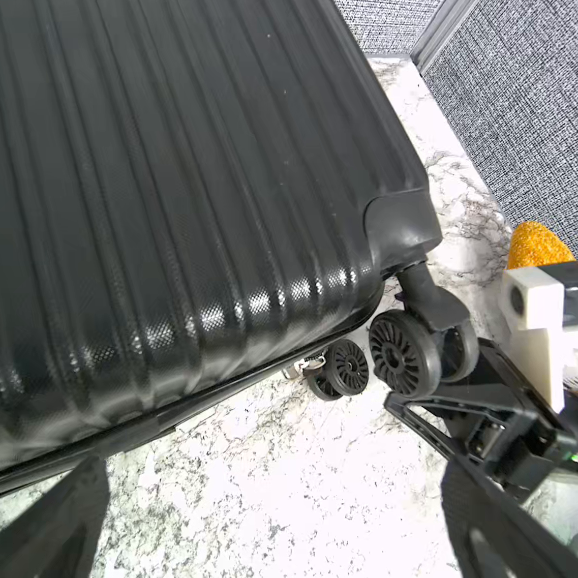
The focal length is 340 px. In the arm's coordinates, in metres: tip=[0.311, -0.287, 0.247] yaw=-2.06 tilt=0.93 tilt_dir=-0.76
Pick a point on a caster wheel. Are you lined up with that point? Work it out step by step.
Caster wheel: pixel (404, 352)
Going straight down, the gripper lands at: (175, 448)
Error right in the image ≈ 0.107 m
Error up in the image ≈ 0.049 m
Image right, in the arm's axes = (cos(yaw), sin(yaw)) = (cos(-2.06), sin(-2.06)) = (-0.470, -0.883)
Image up, in the arm's axes = (-sin(yaw), cos(yaw)) = (0.883, -0.470)
Move = error right × image right + error up × image up = 0.107 × (-0.470, -0.883) + 0.049 × (0.883, -0.470) = (-0.007, -0.118) m
Goal = tip + move = (0.311, -0.287) + (-0.007, -0.118) = (0.304, -0.405) m
Distance to move = √((-0.007)² + (-0.118)²) = 0.118 m
Lined up (within 0.02 m)? 0.118 ≥ 0.02, so no
